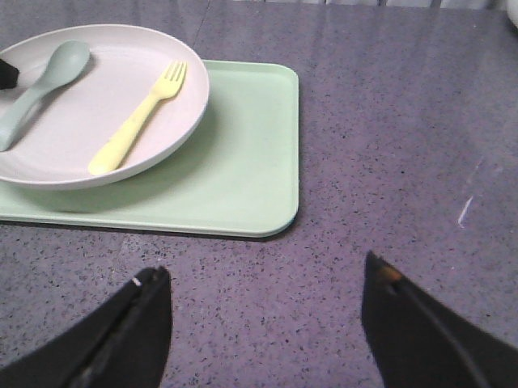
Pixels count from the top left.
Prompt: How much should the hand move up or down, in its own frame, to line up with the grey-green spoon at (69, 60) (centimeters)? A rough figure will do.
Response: up by 4

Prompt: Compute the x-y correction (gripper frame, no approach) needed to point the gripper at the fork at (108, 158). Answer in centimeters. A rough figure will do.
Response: left by 14; down by 3

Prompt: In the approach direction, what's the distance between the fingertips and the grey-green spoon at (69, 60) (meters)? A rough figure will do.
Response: 0.37

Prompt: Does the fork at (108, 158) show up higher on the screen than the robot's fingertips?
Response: yes

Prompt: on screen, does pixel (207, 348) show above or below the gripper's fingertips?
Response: below

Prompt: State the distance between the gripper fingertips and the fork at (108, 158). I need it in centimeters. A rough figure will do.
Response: 29

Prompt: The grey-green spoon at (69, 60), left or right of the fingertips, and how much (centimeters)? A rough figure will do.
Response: left by 21

